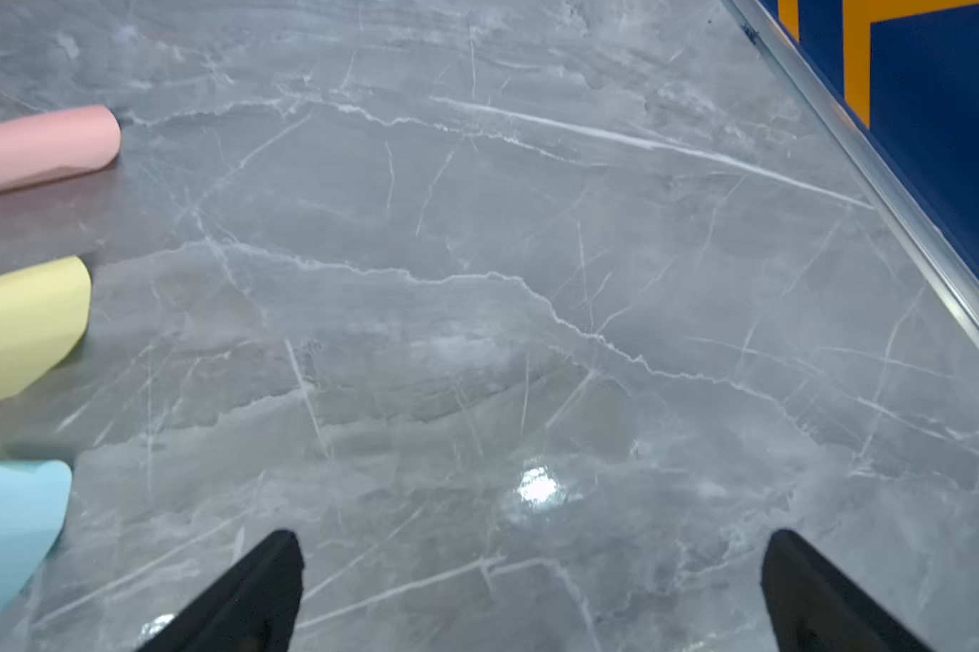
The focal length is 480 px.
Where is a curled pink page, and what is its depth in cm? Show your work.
Location: (47, 146)
Endpoints: (10, 120), (24, 186)
Apparent size = √((24 - 10)² + (186 - 120)²) = 67 px
True size ≈ 3.2 cm
Depth = focal length · true size / apparent size = 480 · 3.2 / 67 = 22.9 cm
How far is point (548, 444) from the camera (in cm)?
18.7
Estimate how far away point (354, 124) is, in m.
0.252
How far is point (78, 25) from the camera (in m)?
0.279
